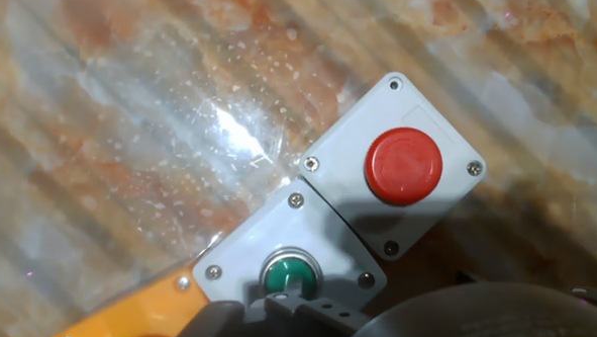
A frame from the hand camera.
**Question:** I'd like the distance from the camera to the spot at pixel 246,227. Answer in a sentence.
**Answer:** In camera coordinates, the spot at pixel 246,227 has a depth of 22 cm.

**Question:** depth of the spot at pixel 489,20
Answer in a sentence.
**Answer:** Measured from the camera, the spot at pixel 489,20 is 30 cm away.

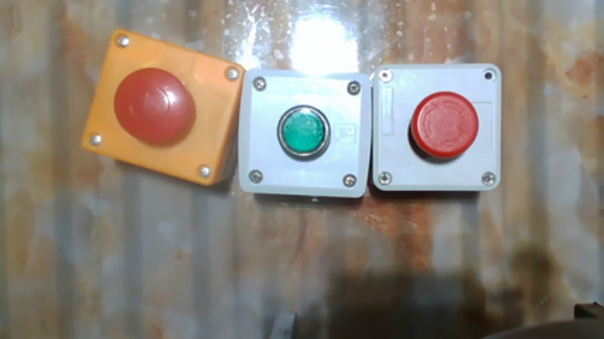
**Question:** I'd like the distance from the camera to the spot at pixel 552,134. Answer in a sentence.
**Answer:** In camera coordinates, the spot at pixel 552,134 has a depth of 42 cm.

**Question:** depth of the spot at pixel 362,280
Answer in a sentence.
**Answer:** Measured from the camera, the spot at pixel 362,280 is 43 cm away.

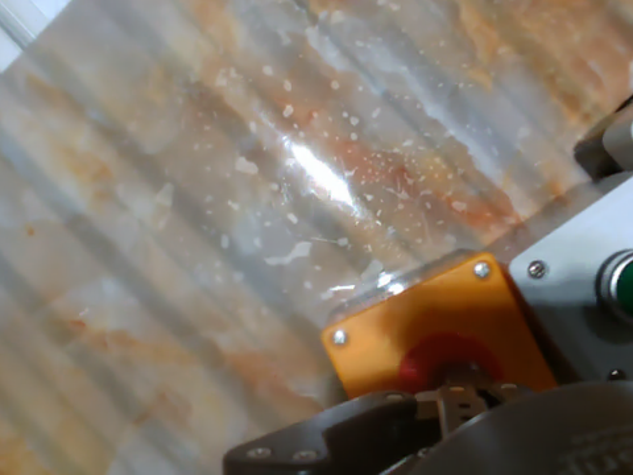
**Question:** I'd like the distance from the camera to the spot at pixel 79,426. Answer in a sentence.
**Answer:** In camera coordinates, the spot at pixel 79,426 has a depth of 31 cm.

**Question:** depth of the spot at pixel 154,214
Answer in a sentence.
**Answer:** Measured from the camera, the spot at pixel 154,214 is 31 cm away.

